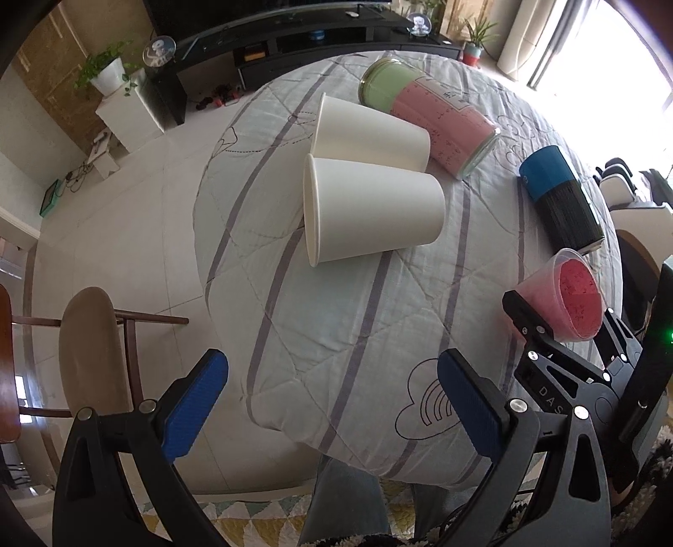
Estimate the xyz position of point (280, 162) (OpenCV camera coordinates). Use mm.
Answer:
(-47, -106, 221)

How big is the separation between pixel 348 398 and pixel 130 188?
1.611 meters

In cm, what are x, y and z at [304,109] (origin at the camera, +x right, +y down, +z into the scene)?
(-2.9, -18.4, 24.2)

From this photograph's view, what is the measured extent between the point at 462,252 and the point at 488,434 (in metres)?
0.164

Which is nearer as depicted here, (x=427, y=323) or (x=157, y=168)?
(x=427, y=323)

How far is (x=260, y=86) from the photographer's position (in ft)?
4.001

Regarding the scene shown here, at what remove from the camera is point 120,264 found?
0.977 meters

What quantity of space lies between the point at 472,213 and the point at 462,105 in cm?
10.0

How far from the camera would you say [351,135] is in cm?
16.0

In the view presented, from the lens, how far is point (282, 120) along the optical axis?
237mm

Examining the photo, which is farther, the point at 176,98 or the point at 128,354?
the point at 176,98

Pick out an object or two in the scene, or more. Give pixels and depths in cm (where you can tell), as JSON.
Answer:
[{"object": "TV stand", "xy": [294, 38]}, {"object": "chair", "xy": [88, 353]}, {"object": "blue-and-black cup", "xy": [559, 202]}, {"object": "striped quilted cloth", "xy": [336, 328], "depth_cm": 18.0}]

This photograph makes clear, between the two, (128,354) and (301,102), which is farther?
(128,354)

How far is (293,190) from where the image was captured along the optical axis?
211 mm

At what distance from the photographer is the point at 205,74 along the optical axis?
4.042 ft

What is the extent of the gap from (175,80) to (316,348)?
1.940 meters

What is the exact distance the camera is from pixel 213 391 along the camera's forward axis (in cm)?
9.3

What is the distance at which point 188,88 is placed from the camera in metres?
1.270
